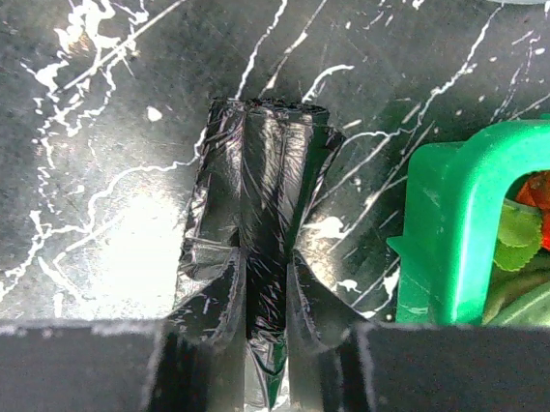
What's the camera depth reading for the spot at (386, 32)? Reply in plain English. Maybe 14.0 cm.
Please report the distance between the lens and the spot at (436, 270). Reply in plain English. Somewhere near 11.0 cm.
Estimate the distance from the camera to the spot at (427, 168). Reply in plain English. That's 13.4 cm.
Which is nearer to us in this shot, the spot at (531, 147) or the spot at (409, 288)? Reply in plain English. Going with the spot at (531, 147).
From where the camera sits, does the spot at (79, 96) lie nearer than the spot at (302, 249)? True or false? True
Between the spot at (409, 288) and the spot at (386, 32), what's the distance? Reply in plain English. Estimated: 10.1 cm.
